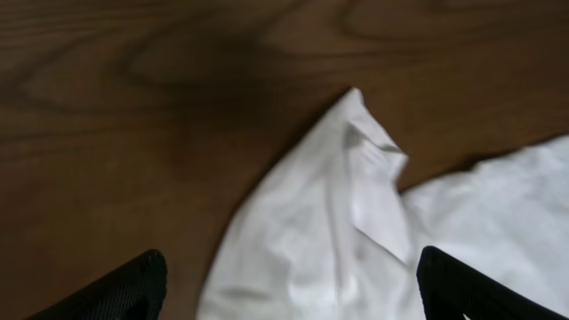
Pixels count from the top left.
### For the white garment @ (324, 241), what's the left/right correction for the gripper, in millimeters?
33 mm to the right

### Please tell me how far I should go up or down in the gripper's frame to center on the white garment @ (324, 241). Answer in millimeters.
95 mm down

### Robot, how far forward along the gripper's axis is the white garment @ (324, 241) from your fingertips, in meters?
about 0.117 m

